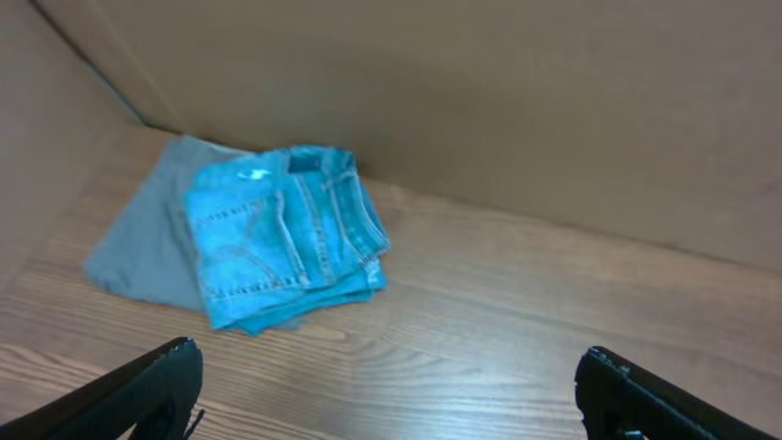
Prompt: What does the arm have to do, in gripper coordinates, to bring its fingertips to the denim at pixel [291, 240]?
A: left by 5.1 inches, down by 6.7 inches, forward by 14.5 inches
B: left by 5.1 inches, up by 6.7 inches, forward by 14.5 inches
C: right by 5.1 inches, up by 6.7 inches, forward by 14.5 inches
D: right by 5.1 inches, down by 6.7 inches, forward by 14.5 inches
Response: A

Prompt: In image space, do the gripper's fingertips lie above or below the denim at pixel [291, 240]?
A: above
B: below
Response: B

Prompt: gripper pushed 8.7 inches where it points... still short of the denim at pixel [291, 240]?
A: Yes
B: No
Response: A

